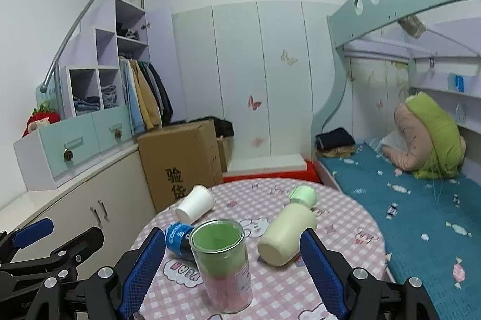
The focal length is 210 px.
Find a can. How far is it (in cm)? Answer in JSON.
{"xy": [224, 270], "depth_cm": 23.1}
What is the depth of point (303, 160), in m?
1.692
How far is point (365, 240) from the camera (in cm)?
34.5
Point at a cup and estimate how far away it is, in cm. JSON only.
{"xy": [197, 204], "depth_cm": 50.7}
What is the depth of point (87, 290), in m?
0.061
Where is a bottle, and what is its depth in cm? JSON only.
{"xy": [279, 242], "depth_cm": 31.6}
